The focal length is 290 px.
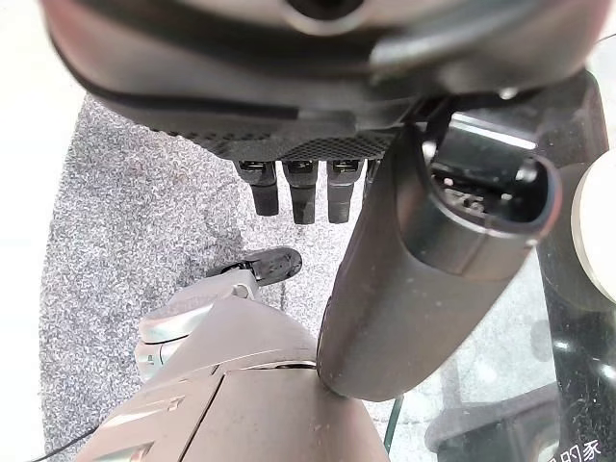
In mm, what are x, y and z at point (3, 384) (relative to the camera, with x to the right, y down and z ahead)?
(-535, 236, 479)

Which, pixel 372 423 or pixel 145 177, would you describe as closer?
pixel 372 423

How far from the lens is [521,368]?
2.141 ft

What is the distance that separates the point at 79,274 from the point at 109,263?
49mm

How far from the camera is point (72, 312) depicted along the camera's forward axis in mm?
504

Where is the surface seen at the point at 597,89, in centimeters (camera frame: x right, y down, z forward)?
(36.9, -20.8, 38.3)

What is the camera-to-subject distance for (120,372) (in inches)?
20.29

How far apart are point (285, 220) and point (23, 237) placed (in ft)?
1.472

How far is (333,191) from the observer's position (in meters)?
0.176

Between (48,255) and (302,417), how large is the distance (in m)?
0.611

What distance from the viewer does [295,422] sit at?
0.098 meters

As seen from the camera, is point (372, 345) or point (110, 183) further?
point (110, 183)

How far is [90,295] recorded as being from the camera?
1.668ft

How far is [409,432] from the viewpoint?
1.959ft

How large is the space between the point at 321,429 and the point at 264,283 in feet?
1.532

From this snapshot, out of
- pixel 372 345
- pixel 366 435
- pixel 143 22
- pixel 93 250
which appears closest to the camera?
pixel 143 22

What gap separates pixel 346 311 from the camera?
73mm

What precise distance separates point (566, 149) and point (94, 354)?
30.64 inches

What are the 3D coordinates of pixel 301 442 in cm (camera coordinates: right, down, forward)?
(-0.6, 6.2, 9.2)

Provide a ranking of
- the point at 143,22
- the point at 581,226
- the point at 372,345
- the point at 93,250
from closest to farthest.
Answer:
1. the point at 143,22
2. the point at 372,345
3. the point at 581,226
4. the point at 93,250

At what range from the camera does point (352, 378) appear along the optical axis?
0.081 meters

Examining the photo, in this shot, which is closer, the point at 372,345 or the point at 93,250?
the point at 372,345

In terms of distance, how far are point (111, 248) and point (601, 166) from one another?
716mm
